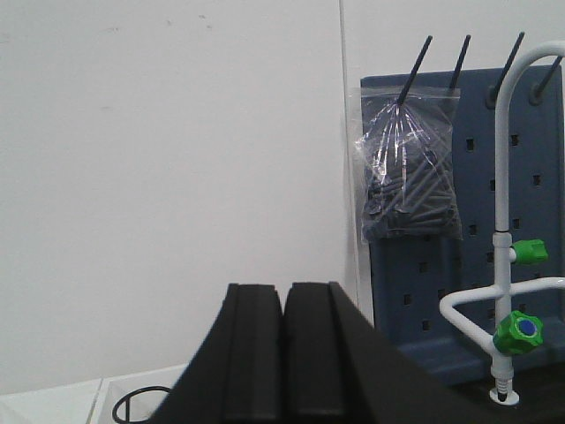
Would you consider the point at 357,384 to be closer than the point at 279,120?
Yes

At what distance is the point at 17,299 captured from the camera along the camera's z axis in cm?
69.5

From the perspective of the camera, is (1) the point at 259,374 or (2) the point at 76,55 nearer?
(1) the point at 259,374

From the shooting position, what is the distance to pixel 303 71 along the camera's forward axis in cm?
73.2

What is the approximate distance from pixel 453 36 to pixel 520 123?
0.19 metres

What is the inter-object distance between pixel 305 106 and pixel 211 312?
1.280 ft

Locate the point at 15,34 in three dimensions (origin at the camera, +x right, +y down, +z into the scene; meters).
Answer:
(-0.398, -0.247, 0.647)

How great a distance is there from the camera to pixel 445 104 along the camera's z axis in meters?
0.74

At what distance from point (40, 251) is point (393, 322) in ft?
1.98

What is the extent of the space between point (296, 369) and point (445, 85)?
75.5 cm

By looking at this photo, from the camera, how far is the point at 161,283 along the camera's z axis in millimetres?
734

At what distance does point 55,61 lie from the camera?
662 mm

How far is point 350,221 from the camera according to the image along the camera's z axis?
2.559ft

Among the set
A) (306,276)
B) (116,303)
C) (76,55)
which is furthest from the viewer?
(306,276)

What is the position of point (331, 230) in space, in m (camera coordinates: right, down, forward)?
(0.083, 0.053, 0.777)

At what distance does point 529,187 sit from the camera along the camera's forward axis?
799mm

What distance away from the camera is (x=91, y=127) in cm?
68.3

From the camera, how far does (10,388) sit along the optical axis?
71.0 cm

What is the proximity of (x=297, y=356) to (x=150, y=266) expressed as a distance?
0.68 metres

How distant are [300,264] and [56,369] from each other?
437mm

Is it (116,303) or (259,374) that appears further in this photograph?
(116,303)

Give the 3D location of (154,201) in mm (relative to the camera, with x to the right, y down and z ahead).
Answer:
(-213, 2, 715)

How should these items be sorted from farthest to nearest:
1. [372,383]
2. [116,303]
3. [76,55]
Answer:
[116,303], [76,55], [372,383]
